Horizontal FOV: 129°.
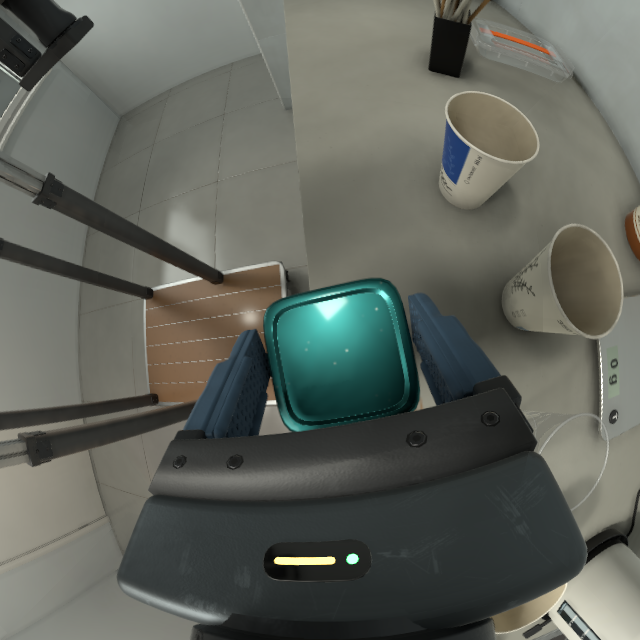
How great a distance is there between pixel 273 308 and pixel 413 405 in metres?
0.090

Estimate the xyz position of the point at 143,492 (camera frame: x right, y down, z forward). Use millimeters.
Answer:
(-1079, 1054, 1277)

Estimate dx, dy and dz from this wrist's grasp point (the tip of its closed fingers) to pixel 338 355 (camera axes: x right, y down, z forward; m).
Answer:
(0.001, 0.010, -0.009)

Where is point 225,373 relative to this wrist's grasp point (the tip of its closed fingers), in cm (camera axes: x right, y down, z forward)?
(-4.9, 1.5, -3.6)

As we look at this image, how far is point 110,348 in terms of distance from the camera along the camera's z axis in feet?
4.630

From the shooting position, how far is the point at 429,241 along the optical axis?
10.78 inches

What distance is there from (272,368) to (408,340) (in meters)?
0.072

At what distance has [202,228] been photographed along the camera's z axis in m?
1.375

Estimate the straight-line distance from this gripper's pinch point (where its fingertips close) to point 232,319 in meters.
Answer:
1.044

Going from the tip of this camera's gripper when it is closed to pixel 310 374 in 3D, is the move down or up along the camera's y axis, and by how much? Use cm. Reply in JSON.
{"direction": "down", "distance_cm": 2.1}

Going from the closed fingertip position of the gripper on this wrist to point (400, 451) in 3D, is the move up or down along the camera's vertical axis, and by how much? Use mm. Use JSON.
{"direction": "down", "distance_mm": 20}

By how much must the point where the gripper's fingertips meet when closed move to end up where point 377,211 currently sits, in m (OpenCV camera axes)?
(0.053, -0.125, 0.133)

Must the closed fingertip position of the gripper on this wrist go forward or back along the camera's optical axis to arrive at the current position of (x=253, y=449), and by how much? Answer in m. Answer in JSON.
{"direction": "back", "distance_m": 0.089}

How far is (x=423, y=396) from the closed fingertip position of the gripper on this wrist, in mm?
155

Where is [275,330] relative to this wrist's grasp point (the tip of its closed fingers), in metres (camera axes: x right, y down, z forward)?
(-0.033, -0.002, -0.002)

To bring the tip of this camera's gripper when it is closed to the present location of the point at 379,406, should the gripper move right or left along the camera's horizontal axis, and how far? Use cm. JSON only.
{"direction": "right", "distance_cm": 2.2}

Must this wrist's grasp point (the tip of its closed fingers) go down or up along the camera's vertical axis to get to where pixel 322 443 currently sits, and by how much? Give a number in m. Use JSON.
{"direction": "down", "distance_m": 0.021}

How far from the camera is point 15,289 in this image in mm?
985

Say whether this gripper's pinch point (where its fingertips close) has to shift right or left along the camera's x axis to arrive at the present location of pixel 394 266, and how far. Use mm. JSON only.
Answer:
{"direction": "right", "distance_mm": 67}

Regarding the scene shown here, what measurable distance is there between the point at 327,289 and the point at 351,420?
0.227ft
